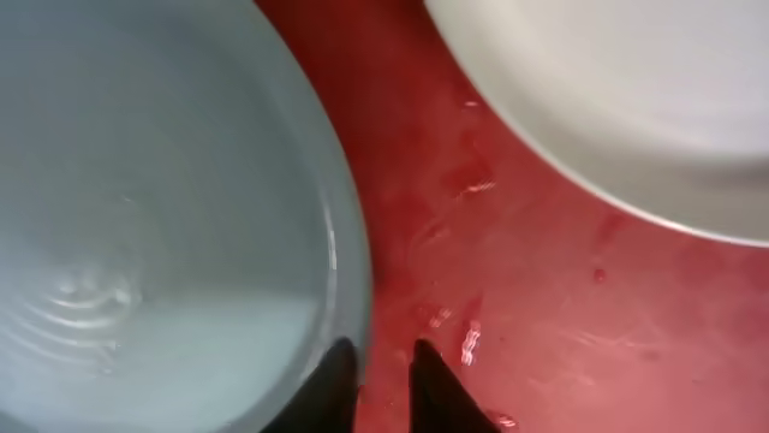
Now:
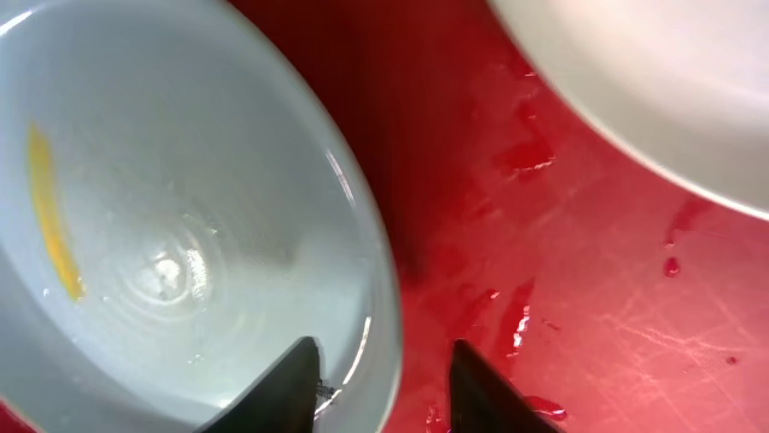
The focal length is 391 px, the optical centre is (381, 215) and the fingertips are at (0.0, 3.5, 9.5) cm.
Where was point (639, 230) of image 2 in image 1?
[570, 244]
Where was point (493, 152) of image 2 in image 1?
[440, 175]
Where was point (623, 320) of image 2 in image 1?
[560, 327]
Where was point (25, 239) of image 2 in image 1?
out of view
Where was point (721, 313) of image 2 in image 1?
[640, 314]
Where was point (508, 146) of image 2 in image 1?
[454, 170]
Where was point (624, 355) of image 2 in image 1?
[562, 359]
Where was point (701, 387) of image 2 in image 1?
[627, 383]
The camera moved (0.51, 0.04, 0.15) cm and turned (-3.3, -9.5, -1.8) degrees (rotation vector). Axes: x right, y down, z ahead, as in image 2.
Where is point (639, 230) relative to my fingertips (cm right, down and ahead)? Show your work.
Same point in image 1: (570, 244)
Lens distortion: small
Corrected for the turn = (570, 244) rotated by (3.3, 9.5, 1.8) degrees = (656, 231)
Disparity in x = 656 - 639 = 17 px
Pixels from centre = 656 - 381 = 275 px
Depth = (focal length * move right - pixels from centre * move ahead) / disparity = (391 * 0.51 - 275 * 0.15) / 17 = (199.41 - 41.25) / 17 = 158.16 / 17 = 9.3 cm
Right of the camera = (x - centre x) * depth / focal length = (639 - 381) * 9.3 / 391 = 6.1 cm
Down from the camera = (y - centre y) * depth / focal length = (230 - 215) * 9.3 / 391 = 0.4 cm
Offset = (right, down, depth) - fingertips = (6.1, 0.4, 9.3) - (0.0, 3.5, 9.5) = (6.1, -3.1, -0.2) cm
Between the fingers? no
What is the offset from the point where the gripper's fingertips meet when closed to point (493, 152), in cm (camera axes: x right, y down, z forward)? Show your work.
Same point in image 1: (440, 175)
Lens distortion: small
Corrected for the turn = (440, 175) rotated by (3.3, 9.5, 1.8) degrees = (511, 153)
Disparity in x = 511 - 493 = 18 px
Pixels from centre = 511 - 381 = 130 px
Depth = (focal length * move right - pixels from centre * move ahead) / disparity = (391 * 0.51 - 130 * 0.15) / 18 = (199.41 - 19.5) / 18 = 179.91 / 18 = 10.0 cm
Right of the camera = (x - centre x) * depth / focal length = (493 - 381) * 10.0 / 391 = 2.9 cm
Down from the camera = (y - centre y) * depth / focal length = (152 - 215) * 10.0 / 391 = -1.6 cm
Offset = (right, down, depth) - fingertips = (2.9, -1.6, 10.0) - (0.0, 3.5, 9.5) = (2.9, -5.1, 0.5) cm
Between the fingers? no
